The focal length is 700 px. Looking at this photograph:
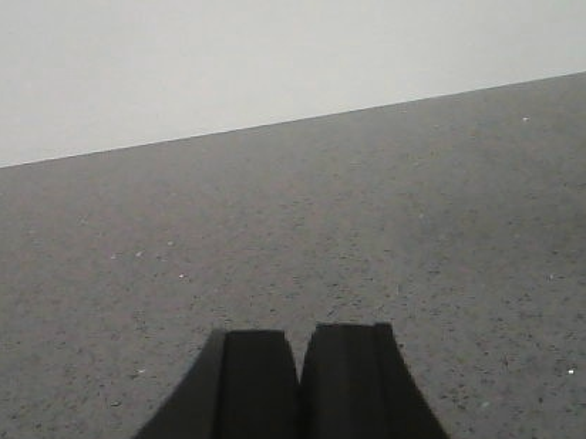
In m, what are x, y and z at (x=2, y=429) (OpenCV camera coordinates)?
(-0.123, 0.089, 0.305)

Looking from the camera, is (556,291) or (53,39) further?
(53,39)

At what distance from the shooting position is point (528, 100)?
0.636 metres

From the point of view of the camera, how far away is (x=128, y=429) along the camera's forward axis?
11.45 inches

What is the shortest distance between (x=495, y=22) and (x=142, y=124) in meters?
0.357

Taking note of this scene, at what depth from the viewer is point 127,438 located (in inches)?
11.25

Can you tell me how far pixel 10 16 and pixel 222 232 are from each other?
0.339m

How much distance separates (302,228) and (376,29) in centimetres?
29.5

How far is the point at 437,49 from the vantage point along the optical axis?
67.9 cm

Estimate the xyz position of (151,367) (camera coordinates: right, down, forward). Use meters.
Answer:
(-0.066, 0.069, 0.332)

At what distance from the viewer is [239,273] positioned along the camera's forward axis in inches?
16.15

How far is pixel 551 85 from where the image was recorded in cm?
67.0

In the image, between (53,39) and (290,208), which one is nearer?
(290,208)

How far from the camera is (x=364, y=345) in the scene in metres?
0.111

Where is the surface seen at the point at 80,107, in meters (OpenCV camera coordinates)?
(-0.206, -0.109, 0.683)

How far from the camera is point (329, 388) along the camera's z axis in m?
0.099

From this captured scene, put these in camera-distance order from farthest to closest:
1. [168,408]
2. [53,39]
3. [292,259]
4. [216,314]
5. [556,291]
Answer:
[53,39] > [292,259] > [216,314] > [556,291] > [168,408]

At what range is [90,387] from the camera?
0.325 metres

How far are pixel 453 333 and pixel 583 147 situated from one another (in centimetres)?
25.8

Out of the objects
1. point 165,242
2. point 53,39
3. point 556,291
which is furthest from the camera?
point 53,39

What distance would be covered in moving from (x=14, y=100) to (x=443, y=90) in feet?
1.367

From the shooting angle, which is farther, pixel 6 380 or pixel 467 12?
pixel 467 12

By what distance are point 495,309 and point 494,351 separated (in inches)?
1.38
